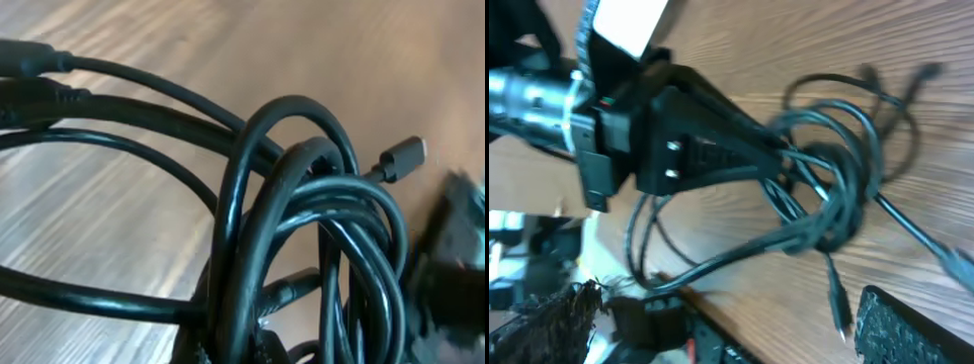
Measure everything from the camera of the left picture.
[INFO] larger camera distance pixel (483, 40) or pixel (194, 5): pixel (483, 40)
[INFO] est. distance pixel (483, 40) to pixel (7, 62) (inches): 24.2
[INFO] distance from pixel (401, 10) to pixel (194, 5) (inches): 10.5
[INFO] pixel (187, 231) depth estimate (inches): 12.5
[INFO] which farther pixel (401, 10) or pixel (309, 257): pixel (401, 10)
[INFO] pixel (171, 67) → pixel (309, 257) length (inches): 7.6
